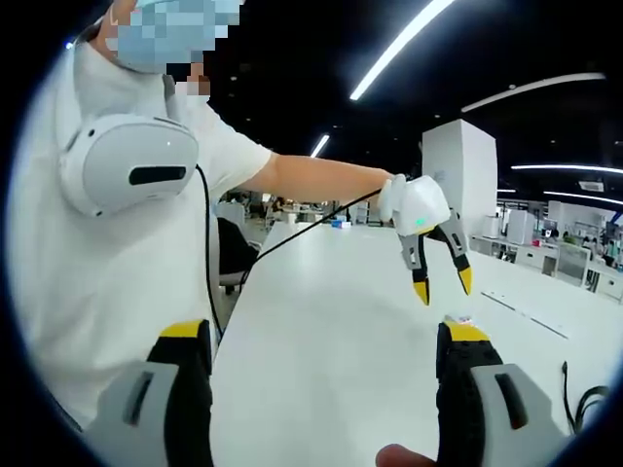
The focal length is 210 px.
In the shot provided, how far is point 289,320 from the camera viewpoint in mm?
296

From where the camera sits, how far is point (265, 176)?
1.284ft

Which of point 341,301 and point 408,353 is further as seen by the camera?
point 341,301

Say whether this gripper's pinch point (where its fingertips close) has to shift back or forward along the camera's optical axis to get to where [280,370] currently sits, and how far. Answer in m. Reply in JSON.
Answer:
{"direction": "forward", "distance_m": 0.060}

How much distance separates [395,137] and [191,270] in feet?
15.243

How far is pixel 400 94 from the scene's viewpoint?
8.016 feet

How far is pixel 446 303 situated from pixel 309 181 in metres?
0.383

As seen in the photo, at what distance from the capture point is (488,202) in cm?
252.2

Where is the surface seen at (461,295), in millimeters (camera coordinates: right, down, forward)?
(341, 145, 405)

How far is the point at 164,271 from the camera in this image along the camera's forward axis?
0.177m

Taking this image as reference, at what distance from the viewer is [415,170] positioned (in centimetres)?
388.9

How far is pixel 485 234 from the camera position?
7.302ft

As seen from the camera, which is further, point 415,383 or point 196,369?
point 415,383

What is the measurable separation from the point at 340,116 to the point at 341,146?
1.385 m

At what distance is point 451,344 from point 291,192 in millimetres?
376

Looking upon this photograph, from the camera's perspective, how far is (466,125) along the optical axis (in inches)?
92.34

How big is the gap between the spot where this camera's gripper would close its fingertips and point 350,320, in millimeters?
201

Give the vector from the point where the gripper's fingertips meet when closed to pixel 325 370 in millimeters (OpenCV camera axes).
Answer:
(-8, 95, 68)

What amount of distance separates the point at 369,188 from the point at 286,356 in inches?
11.81

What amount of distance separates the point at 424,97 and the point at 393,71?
742 millimetres

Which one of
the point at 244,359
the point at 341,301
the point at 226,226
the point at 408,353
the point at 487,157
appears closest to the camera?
the point at 244,359

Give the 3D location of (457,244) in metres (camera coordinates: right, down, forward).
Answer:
(0.189, 0.012, 0.245)

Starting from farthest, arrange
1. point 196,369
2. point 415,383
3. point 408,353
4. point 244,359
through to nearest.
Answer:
point 408,353, point 244,359, point 415,383, point 196,369

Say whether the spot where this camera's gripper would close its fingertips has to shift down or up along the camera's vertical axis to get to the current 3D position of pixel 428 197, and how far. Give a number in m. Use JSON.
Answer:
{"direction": "up", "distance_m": 0.100}

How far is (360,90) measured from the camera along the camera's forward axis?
2258mm

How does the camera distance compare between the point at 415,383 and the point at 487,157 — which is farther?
the point at 487,157

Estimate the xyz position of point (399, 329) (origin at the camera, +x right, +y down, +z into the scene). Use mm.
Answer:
(120, 146, 283)
